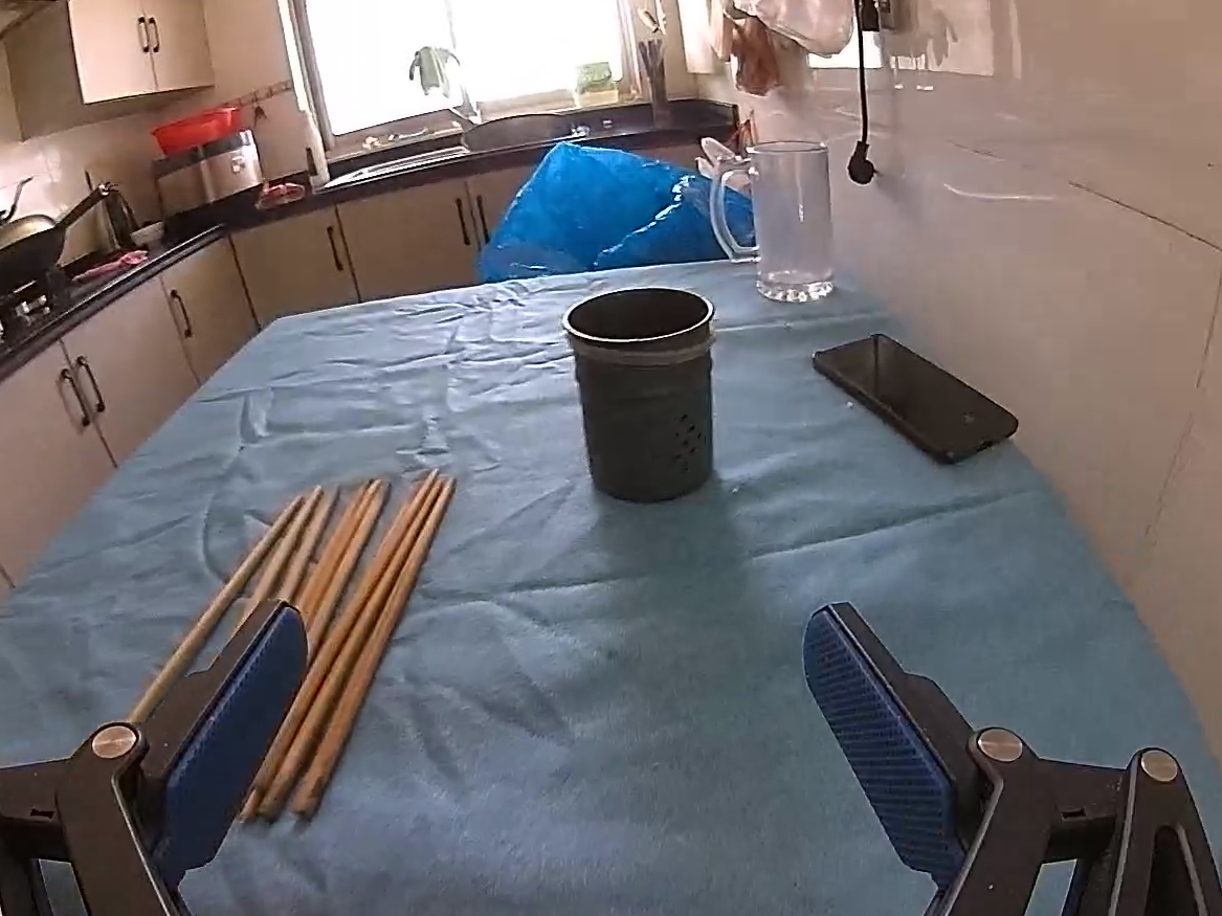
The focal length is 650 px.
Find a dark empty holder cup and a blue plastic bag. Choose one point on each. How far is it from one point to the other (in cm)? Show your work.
Dark empty holder cup: at (643, 395), depth ≈ 32.5 cm
Blue plastic bag: at (599, 209), depth ≈ 96.1 cm
Gap in the image plane ≈ 32.1 cm
Depth gap = 96.1 − 32.5 = 63.6 cm
Distance = √(gap in the image plane² + depth gap²) = √(32.1² + 63.6²) = 71.2 cm
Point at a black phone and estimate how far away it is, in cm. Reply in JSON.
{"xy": [913, 398], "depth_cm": 39.3}
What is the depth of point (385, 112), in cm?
207.4
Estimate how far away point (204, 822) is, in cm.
6.5
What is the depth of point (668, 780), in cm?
20.7
